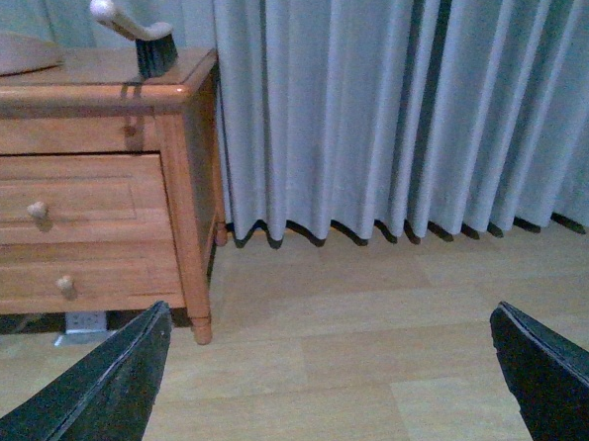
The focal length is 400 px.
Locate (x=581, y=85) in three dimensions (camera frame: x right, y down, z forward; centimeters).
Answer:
(65.4, -30.8, 89.3)

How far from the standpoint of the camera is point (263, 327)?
33.62 inches

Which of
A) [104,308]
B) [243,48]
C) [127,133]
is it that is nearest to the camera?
[127,133]

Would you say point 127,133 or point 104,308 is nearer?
point 127,133

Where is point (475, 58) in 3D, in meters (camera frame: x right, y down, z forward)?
(0.396, -0.354, 0.861)

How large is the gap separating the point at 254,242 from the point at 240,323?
332 mm

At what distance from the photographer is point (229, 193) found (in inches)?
40.25

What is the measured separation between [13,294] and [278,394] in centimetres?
49.2

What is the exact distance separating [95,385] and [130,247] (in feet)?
2.03

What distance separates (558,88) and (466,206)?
1.142 ft

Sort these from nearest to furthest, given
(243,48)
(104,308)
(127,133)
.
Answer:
(127,133), (104,308), (243,48)

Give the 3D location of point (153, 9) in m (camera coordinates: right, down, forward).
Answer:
(-0.287, -0.432, 0.808)

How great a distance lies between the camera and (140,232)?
24.86 inches

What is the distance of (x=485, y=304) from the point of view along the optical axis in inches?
35.78

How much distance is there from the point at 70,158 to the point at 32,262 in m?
0.20

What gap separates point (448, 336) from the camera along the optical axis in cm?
82.8

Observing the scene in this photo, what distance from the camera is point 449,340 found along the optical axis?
0.82 metres

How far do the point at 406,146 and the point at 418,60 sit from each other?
19.5 centimetres

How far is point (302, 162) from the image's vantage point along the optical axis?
99.4cm

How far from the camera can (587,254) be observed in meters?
1.07

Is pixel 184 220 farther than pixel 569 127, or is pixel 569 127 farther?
pixel 569 127

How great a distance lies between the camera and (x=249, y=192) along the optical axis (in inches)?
39.87

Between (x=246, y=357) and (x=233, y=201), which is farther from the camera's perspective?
(x=233, y=201)
